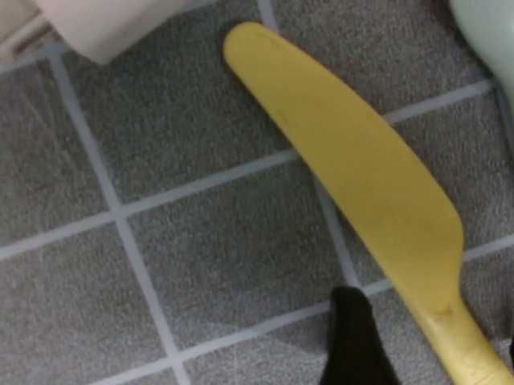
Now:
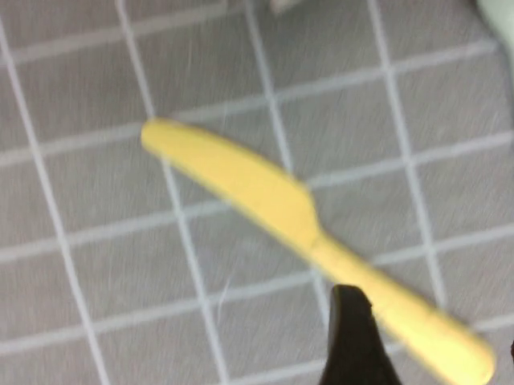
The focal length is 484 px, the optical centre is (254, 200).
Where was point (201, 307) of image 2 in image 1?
out of view
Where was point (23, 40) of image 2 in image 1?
out of view
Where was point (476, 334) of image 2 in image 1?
out of view
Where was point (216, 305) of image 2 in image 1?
out of view
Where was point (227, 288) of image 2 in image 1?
out of view
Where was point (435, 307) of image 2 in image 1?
out of view
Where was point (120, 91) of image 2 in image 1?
out of view
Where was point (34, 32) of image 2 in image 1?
out of view
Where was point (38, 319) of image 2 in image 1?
out of view
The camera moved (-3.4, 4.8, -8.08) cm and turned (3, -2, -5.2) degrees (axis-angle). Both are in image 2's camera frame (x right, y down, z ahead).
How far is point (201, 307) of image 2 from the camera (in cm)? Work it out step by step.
Same point in image 1: out of view, so can't triangulate
Depth ≈ 20.9 cm
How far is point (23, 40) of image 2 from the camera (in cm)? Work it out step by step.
Same point in image 1: out of view, so can't triangulate
Depth ≈ 19.9 cm
